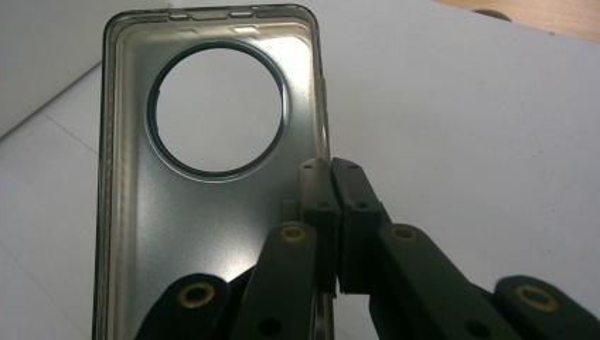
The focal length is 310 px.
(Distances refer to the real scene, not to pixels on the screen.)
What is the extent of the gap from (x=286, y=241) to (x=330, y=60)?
25.0 cm

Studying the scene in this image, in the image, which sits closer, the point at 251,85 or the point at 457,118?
the point at 457,118

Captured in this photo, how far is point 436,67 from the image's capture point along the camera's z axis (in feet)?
0.873

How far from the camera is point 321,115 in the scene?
10.3 centimetres

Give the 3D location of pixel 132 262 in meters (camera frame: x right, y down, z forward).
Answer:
(-0.051, 0.028, 0.093)

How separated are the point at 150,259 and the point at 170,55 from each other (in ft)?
0.218

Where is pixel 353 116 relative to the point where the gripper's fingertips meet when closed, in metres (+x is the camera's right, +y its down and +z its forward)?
(0.035, -0.049, 0.138)

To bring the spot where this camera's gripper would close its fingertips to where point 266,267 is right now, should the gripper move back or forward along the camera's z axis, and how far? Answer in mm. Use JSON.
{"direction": "back", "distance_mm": 56}

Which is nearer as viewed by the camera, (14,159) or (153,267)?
(153,267)

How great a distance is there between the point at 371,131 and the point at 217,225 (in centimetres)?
17.4

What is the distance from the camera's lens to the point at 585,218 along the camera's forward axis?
7.62 inches

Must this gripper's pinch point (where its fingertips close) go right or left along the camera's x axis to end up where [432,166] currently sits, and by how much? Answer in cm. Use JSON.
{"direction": "right", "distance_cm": 8.7}

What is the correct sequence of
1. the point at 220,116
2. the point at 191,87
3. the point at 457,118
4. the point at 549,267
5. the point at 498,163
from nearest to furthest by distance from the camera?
1. the point at 549,267
2. the point at 498,163
3. the point at 457,118
4. the point at 220,116
5. the point at 191,87

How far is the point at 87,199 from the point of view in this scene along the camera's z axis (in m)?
0.243

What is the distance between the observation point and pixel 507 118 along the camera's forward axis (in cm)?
23.4

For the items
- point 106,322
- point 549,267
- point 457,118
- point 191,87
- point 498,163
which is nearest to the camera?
point 106,322

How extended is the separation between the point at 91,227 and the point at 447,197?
0.261m

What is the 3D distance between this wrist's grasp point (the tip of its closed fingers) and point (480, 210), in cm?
14.6

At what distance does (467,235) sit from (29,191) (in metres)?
0.337

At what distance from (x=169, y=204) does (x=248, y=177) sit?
26 mm

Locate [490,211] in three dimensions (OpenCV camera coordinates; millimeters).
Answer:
(126, 28, 202)

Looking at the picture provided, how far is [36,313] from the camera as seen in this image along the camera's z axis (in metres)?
0.205

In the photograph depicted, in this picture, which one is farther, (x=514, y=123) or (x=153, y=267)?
(x=514, y=123)

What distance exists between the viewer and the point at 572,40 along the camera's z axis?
10.36 inches

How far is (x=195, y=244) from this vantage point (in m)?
0.095

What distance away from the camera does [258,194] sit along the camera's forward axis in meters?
0.099

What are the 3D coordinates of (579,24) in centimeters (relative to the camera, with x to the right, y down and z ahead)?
(26.4, -13.7, 28.9)
